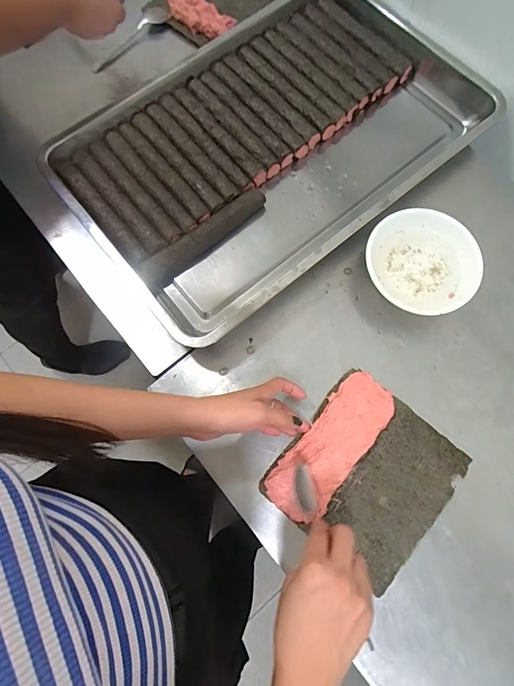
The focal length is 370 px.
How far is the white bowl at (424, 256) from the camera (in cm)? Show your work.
Edge pixels: (365, 263), (483, 263)
True size ≈ 15.9 cm
Apparent size = 483 - 365 = 118 px
Distance = focal length × true size / apparent size = 370 × 15.9 / 118 = 49.9 cm
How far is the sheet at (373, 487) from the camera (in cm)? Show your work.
Edge pixels: (293, 440), (418, 543)
True size ≈ 19.5 cm
Apparent size = √((418 - 293)² + (543 - 440)²) = 162 px
Distance = focal length × true size / apparent size = 370 × 19.5 / 162 = 44.5 cm
